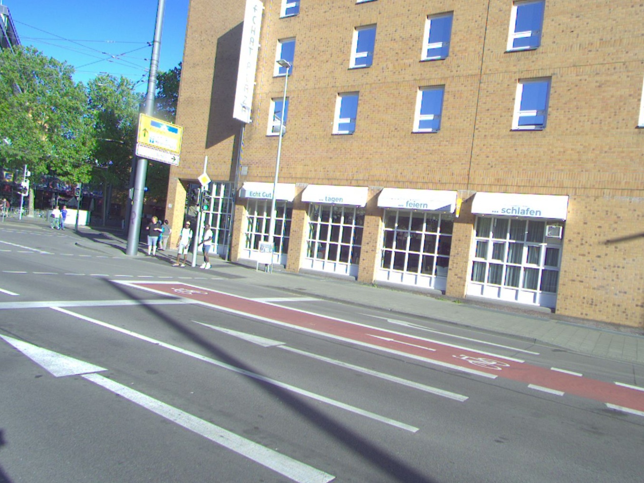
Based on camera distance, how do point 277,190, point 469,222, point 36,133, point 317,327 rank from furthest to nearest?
point 36,133
point 277,190
point 469,222
point 317,327

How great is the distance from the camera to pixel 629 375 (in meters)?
8.29

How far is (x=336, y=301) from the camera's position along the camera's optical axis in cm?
1442

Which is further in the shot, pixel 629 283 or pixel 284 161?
pixel 284 161

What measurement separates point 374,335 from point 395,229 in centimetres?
1313

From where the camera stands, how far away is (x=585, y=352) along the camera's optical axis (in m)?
10.4

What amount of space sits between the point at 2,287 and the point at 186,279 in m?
6.30

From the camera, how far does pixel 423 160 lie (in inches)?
715

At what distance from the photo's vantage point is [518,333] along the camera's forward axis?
11.6 meters

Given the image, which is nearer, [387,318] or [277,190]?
[387,318]

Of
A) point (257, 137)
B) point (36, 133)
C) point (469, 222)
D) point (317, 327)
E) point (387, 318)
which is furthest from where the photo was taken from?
point (36, 133)

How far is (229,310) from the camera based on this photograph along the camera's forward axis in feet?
33.2

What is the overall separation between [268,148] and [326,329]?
1510 centimetres

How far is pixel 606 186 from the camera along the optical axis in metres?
14.4

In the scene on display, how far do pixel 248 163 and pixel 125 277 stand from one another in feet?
36.4

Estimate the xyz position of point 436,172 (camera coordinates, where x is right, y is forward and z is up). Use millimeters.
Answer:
(4400, 17807, 2534)

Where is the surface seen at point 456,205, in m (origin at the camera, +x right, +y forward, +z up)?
(5.03, 17.26, 1.31)

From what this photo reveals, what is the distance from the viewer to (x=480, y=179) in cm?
1682

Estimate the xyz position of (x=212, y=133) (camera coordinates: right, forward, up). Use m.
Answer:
(-5.75, 25.39, 5.47)

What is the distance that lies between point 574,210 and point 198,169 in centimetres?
1867

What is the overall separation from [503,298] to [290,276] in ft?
28.1

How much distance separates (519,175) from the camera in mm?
16022

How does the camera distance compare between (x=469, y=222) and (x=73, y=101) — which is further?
(x=73, y=101)
